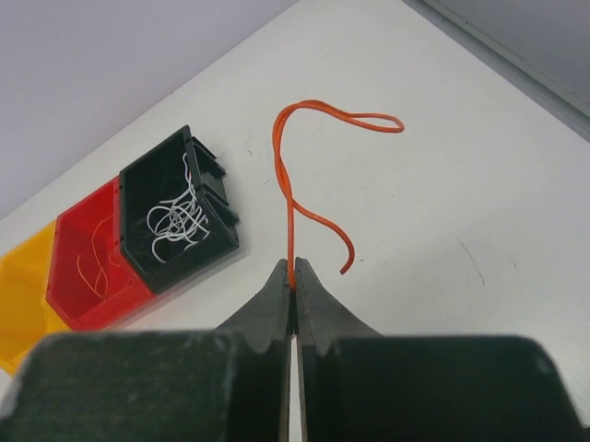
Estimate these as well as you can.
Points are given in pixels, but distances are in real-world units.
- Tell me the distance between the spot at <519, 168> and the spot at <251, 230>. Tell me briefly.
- Roughly 287 millimeters.
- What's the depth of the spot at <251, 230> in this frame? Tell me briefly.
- Roughly 437 millimeters.
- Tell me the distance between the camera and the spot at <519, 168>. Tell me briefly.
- The camera is 323 millimeters from the spot at <519, 168>.
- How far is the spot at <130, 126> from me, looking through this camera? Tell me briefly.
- The spot at <130, 126> sits about 716 millimeters away.
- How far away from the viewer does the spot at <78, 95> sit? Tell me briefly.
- It's roughly 655 millimeters from the lens.
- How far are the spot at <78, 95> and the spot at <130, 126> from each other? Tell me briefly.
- It's about 100 millimeters.
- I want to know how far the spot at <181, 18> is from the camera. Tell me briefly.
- Close to 612 millimeters.
